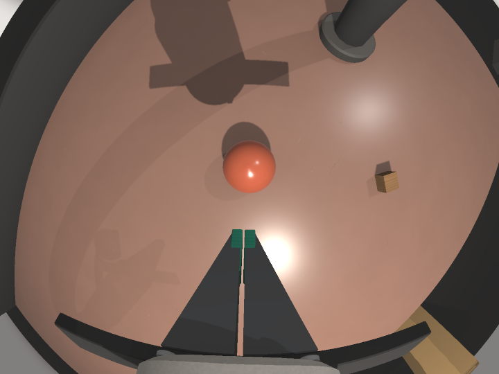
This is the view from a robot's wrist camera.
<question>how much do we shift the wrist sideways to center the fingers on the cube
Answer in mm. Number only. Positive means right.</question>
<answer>190</answer>
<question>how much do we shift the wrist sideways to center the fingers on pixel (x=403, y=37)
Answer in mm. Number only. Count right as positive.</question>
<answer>282</answer>
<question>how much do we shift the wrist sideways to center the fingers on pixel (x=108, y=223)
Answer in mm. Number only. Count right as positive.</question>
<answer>-228</answer>
